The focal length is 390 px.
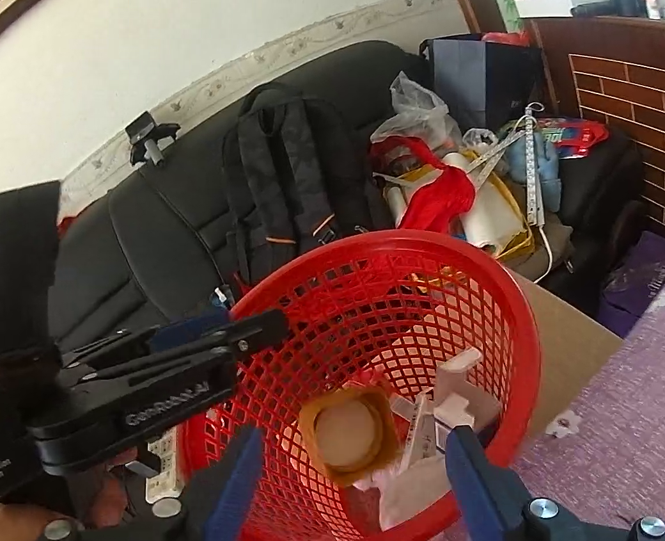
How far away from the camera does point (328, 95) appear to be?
3.176ft

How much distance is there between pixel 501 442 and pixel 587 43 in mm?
1044

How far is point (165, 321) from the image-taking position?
0.953 meters

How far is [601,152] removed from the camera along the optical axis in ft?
2.322

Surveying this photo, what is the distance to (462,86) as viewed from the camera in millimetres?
925

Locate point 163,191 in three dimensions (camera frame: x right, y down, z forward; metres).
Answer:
(-0.434, -0.214, 0.940)

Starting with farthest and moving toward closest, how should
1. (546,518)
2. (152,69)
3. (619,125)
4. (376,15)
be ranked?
(376,15) > (152,69) > (619,125) > (546,518)

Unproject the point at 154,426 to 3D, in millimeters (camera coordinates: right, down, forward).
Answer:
(-62, 51, 118)

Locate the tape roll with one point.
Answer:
[351,432]

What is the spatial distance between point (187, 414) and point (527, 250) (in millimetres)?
645

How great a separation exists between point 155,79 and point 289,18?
0.465 meters

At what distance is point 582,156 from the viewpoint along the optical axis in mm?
720

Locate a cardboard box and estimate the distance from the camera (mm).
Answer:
(567,336), 334 mm

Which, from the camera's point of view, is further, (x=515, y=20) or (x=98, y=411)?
(x=515, y=20)

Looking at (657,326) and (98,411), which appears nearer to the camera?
(98,411)

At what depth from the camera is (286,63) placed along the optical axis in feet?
3.782

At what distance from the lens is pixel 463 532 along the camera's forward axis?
13.0 cm

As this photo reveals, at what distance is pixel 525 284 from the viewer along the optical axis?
1.326 ft

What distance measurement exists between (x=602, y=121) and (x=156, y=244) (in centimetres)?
121.3
